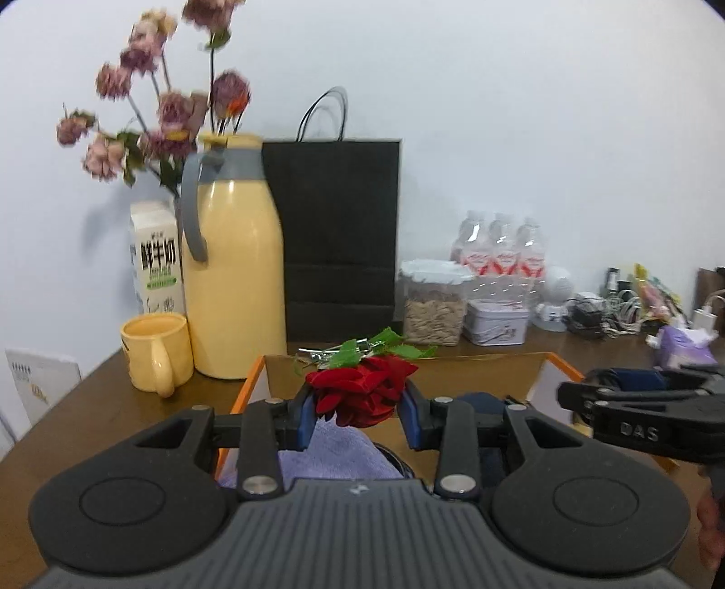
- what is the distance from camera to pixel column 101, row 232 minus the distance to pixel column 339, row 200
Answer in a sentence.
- The gap is 8.5 cm.
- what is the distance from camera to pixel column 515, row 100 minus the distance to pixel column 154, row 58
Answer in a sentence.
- The gap is 25.2 cm.
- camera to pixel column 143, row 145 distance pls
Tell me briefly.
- Approximately 43.5 cm.
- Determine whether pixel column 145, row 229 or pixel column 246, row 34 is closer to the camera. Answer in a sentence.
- That would be pixel column 145, row 229.
